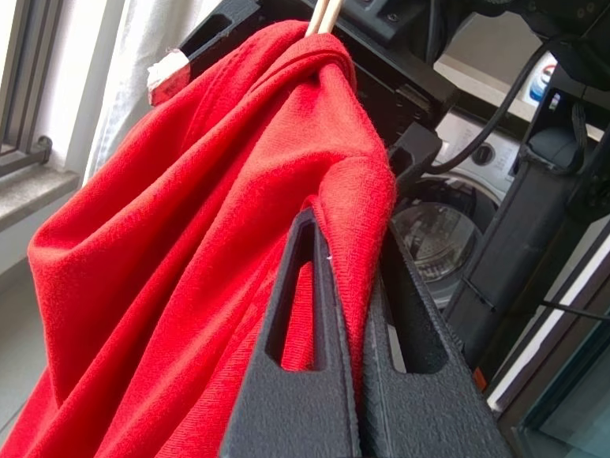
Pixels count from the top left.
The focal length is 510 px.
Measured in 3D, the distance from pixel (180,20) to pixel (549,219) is 0.570m.
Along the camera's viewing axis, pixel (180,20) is 0.739m out.
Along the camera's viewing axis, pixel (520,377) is 1.592m out.
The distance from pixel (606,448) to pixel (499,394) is 0.318m.
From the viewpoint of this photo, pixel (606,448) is 1.485m away.
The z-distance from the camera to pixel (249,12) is 0.247m.
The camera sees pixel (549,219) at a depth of 0.436m.
